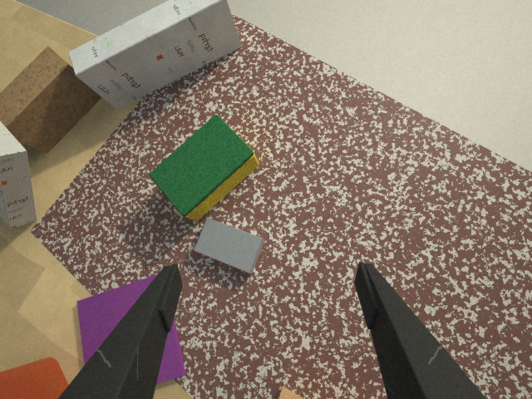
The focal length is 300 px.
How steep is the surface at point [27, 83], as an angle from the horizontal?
About 0 degrees.
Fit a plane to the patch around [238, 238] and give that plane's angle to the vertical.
About 90 degrees.
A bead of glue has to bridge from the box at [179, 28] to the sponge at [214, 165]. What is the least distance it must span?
About 3.6 in.
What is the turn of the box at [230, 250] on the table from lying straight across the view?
About 21 degrees.
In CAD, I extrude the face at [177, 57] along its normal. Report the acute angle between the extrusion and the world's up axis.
About 90 degrees.
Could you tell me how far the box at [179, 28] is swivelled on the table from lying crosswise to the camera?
About 24 degrees.
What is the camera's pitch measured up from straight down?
About 17 degrees.
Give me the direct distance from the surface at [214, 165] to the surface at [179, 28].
About 5.8 in.
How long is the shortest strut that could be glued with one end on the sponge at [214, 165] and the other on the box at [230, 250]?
About 0.3 in.
